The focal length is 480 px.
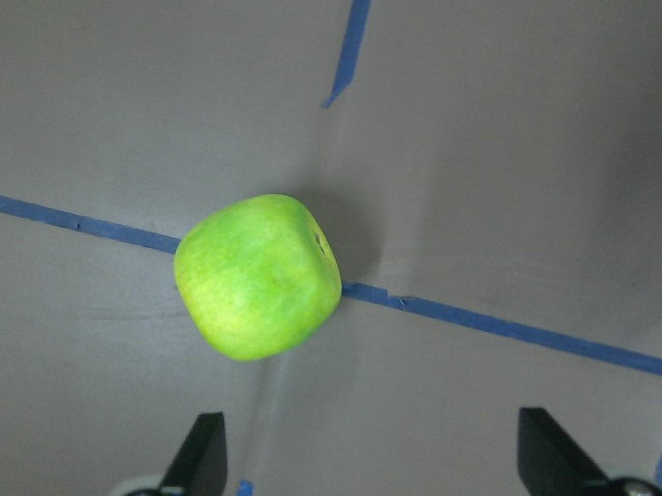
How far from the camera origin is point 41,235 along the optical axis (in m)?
0.29

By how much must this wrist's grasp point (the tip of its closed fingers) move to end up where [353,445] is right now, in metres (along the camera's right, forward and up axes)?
(0.001, 0.139, -0.065)

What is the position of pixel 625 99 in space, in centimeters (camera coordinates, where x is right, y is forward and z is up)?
(16.0, 26.3, 8.2)

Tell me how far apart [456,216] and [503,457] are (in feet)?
0.49

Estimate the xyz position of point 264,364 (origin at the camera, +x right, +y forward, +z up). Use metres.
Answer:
(-0.042, 0.296, -0.071)

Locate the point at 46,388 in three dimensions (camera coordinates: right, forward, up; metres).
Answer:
(-0.184, 0.307, -0.090)

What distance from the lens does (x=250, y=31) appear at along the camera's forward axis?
271 mm

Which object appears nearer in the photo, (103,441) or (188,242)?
(188,242)

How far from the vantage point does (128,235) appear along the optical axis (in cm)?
29.1

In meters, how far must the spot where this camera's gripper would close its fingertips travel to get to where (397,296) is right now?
0.13

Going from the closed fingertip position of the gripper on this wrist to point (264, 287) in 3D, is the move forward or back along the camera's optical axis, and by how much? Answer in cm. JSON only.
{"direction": "forward", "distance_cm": 6.1}

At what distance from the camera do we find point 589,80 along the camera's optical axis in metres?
0.26

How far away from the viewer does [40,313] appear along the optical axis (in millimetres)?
301

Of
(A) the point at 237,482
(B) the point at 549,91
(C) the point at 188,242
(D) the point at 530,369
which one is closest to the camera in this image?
(C) the point at 188,242

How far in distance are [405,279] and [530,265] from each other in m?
0.07

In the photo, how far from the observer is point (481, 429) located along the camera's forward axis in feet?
0.96

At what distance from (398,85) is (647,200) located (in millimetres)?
154

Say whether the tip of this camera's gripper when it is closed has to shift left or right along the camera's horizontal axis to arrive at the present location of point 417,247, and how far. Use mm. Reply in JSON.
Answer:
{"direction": "right", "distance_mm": 37}

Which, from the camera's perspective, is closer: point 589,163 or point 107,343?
point 589,163

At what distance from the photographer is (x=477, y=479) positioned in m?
0.30

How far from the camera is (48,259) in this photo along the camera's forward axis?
0.972ft

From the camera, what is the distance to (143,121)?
281 millimetres

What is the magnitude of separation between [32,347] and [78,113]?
0.493 feet

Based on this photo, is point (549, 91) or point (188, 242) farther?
point (549, 91)

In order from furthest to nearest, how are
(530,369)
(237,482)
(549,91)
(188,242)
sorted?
(237,482)
(530,369)
(549,91)
(188,242)

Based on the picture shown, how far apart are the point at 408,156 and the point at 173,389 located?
0.20 m

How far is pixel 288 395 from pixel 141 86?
0.669 feet
